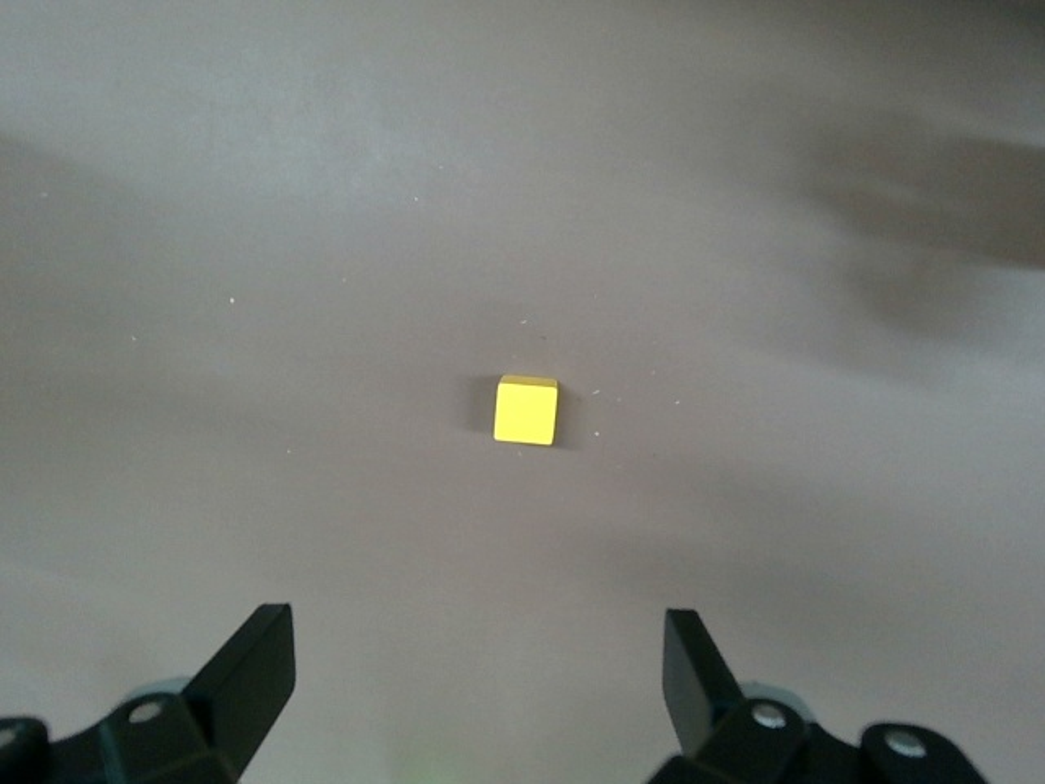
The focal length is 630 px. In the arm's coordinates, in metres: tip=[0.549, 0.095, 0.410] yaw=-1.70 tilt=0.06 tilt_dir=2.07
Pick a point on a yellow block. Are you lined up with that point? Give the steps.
Yellow block: pixel (528, 400)
Going straight down, the gripper lands at: (531, 399)
Error right in the image ≈ -0.003 m
Error up in the image ≈ -0.001 m
Image right, in the arm's axes = (cos(yaw), sin(yaw)) = (cos(-1.70), sin(-1.70)) = (-0.129, -0.992)
Image up, in the arm's axes = (-sin(yaw), cos(yaw)) = (0.992, -0.129)
Move = error right * image right + error up * image up = -0.003 * (-0.129, -0.992) + (-0.001) * (0.992, -0.129) = (-0.001, 0.003) m
Goal = tip + move = (0.549, 0.095) + (-0.001, 0.003) = (0.548, 0.098) m
Distance to move = sqrt((-0.001)^2 + 0.003^2) = 0.003 m
Lined up (within 0.02 m)? 0.003 < 0.02, so yes
